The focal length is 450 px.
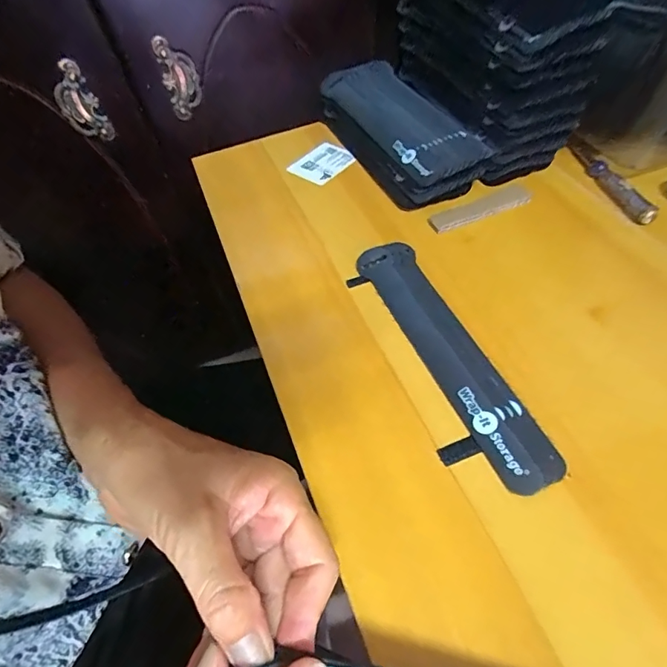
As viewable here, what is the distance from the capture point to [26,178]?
1.770 ft

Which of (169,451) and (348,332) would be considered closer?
(169,451)

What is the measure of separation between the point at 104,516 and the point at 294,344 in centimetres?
15.0

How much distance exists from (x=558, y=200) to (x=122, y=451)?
0.372m

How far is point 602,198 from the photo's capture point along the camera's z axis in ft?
1.232

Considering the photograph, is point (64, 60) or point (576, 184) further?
point (64, 60)

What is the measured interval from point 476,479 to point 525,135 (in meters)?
0.295

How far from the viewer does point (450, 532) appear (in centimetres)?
23.0

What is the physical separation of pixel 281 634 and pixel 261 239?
0.288 meters

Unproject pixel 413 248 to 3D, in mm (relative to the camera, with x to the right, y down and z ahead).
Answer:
(63, -67, 357)

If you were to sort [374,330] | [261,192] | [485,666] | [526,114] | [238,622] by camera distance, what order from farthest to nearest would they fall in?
[261,192] > [526,114] > [374,330] > [485,666] > [238,622]

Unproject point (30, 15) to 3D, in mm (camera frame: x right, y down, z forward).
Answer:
(-302, -316, 452)

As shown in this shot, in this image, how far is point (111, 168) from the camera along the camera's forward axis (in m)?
0.560

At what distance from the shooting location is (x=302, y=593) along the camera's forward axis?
18.5cm

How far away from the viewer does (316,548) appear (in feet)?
0.633

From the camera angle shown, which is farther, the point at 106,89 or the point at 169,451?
the point at 106,89

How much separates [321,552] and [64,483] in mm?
143

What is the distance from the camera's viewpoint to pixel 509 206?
15.01 inches

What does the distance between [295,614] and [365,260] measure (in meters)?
0.244

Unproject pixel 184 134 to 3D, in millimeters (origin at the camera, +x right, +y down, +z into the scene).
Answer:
(-188, -251, 573)

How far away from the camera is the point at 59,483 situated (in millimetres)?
237

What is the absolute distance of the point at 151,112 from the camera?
1.793 feet

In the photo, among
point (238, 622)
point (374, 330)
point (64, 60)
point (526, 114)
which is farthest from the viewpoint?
point (64, 60)
